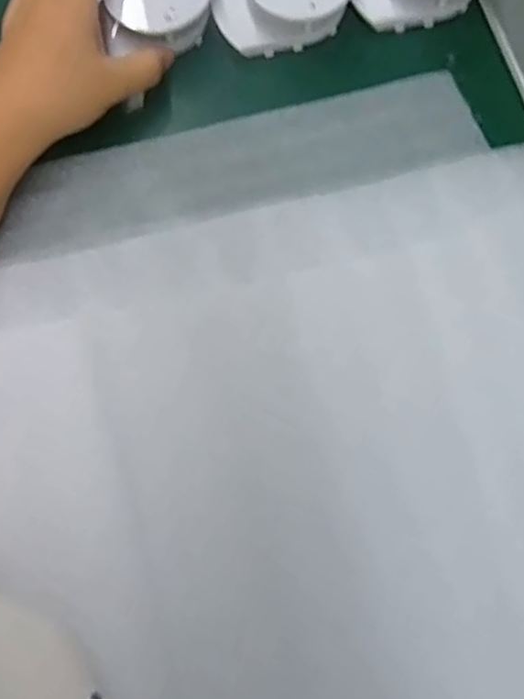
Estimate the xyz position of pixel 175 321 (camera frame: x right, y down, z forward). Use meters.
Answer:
(-0.043, -0.015, 0.343)

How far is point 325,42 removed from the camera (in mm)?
406

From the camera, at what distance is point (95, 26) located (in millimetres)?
340

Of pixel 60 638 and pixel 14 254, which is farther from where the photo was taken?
pixel 14 254

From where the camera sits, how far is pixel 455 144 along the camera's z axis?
1.259ft

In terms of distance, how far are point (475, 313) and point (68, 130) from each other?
0.23 m

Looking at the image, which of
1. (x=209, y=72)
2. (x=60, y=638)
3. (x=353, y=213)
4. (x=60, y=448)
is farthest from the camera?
(x=209, y=72)

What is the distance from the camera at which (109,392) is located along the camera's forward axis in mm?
332

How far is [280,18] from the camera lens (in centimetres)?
38.1

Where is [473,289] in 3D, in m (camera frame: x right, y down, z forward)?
(0.103, -0.032, 0.352)

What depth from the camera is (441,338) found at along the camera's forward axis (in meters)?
0.34

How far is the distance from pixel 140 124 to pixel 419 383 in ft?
0.70

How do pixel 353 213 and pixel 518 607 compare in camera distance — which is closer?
pixel 518 607

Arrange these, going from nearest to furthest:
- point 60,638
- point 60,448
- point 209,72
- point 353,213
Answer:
point 60,638 < point 60,448 < point 353,213 < point 209,72

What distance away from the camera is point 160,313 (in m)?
0.34

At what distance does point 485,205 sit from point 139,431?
0.21m

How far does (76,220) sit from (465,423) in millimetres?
223

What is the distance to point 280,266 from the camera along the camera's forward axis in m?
0.35

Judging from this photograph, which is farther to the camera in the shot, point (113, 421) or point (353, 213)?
point (353, 213)

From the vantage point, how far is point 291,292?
1.124ft

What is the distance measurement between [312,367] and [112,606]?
135 mm

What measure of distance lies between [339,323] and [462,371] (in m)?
0.06

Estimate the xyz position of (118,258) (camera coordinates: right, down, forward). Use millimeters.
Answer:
(-77, -49, 361)
